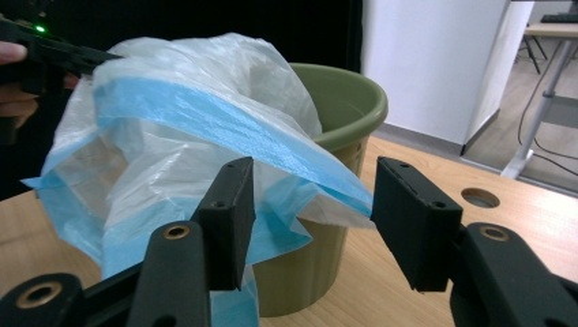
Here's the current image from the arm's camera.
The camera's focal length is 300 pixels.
Question: Does point 480,41 or point 262,141 sit farther from the camera?
Answer: point 480,41

Question: Would point 419,273 be more than 0.035 metres from the camera in this shot? (yes/no)
Answer: yes

Question: Point 529,87 — depth (m)?
Answer: 2.74 metres

Question: Between point 301,74 and point 476,25, which is further from where the shot was taken?
Answer: point 476,25

